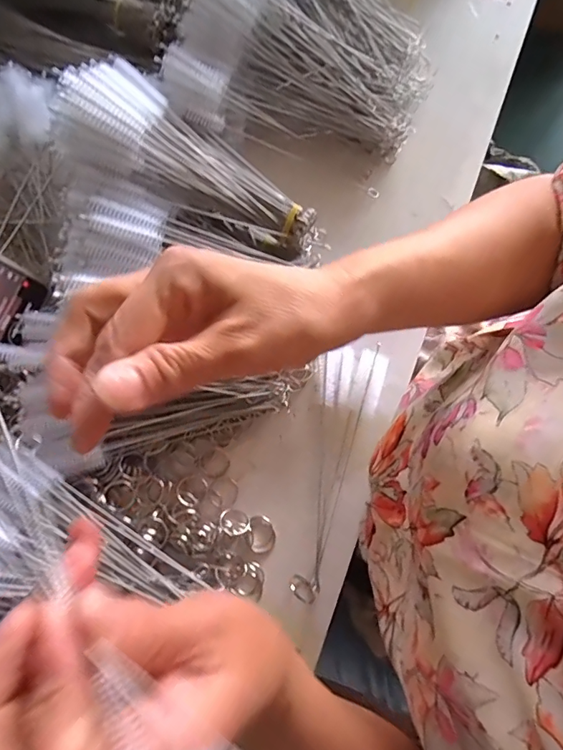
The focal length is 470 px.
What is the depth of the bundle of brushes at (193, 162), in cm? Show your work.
Edges: (64, 70), (302, 261)
Actual span ~ 24.0 cm
Span in the image = sqrt((302 - 64)**2 + (261 - 70)**2) = 305 px
Depth = focal length * actual span / span in the image = 470 * 24.0 / 305 = 37.0 cm
